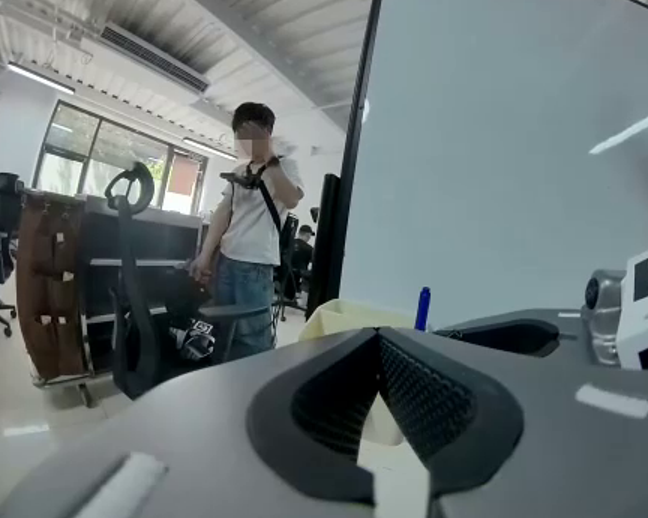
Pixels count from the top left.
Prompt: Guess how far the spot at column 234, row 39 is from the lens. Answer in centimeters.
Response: ~151.7 centimeters

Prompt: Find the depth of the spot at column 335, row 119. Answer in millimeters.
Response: ~2835 millimeters

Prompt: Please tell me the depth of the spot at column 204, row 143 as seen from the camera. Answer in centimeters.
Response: ~417.9 centimeters

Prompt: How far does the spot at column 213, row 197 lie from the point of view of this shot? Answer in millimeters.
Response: ~4375 millimeters

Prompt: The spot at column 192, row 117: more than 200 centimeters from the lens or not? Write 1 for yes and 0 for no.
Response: 1

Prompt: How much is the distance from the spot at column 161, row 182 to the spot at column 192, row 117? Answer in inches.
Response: ~57.1 inches

